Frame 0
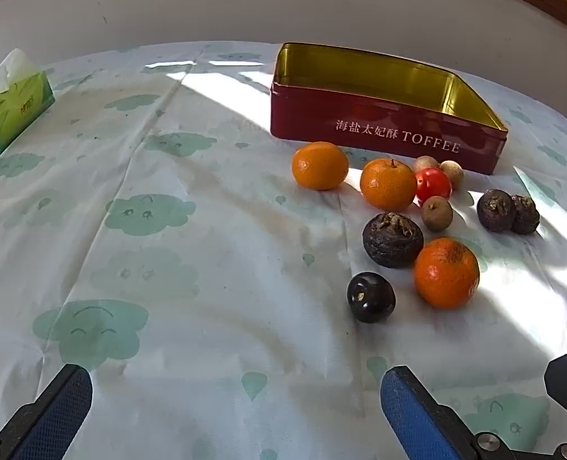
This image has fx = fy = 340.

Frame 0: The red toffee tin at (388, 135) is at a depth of 11.5 in.
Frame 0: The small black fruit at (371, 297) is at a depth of 6.6 in.
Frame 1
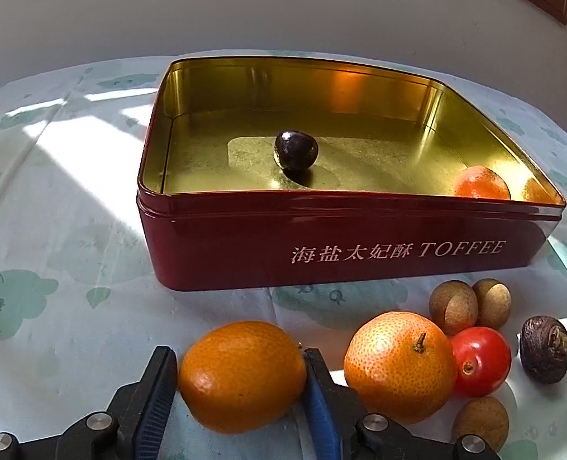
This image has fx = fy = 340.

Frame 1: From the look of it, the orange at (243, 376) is 3.5 in from the camera.
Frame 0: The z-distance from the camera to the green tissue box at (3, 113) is 11.1 in.
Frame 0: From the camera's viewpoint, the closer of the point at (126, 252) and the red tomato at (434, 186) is the point at (126, 252).
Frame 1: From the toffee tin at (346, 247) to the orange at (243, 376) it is 2.8 in.
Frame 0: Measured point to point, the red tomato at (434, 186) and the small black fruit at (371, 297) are 4.8 in apart.
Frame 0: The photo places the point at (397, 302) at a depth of 7.5 in.
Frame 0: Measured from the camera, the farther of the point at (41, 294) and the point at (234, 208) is the point at (234, 208).
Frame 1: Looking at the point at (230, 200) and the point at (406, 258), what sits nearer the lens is the point at (230, 200).
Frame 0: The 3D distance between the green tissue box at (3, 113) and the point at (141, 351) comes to 13.7 in.
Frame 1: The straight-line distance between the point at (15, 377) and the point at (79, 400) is 1.3 in.
